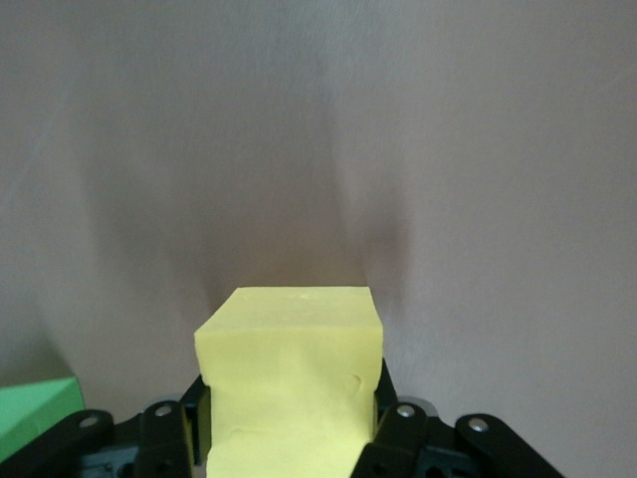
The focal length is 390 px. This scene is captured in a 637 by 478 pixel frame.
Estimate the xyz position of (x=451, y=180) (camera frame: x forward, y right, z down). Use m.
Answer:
(0.172, 0.058, -0.028)

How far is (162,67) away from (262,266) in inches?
3.82

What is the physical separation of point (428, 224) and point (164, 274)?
0.405ft

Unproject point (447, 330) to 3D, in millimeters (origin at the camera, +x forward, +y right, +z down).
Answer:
(182, 60, 41)

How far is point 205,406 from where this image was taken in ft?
0.42

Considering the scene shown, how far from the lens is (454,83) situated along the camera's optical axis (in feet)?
0.55

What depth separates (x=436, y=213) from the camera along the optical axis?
174 mm

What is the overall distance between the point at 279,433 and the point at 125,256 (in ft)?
0.35

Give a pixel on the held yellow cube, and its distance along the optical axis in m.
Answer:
(291,383), 0.125 m

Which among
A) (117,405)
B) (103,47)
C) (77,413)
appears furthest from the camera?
(117,405)

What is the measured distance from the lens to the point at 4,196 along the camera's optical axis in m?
0.17

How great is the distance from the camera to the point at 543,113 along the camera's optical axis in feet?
0.55

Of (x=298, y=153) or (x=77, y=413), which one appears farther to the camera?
(x=298, y=153)

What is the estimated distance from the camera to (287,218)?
175 mm

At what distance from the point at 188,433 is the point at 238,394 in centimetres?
2.1

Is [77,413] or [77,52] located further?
[77,52]

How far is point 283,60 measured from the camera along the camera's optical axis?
165 mm

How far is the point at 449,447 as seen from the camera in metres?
0.10
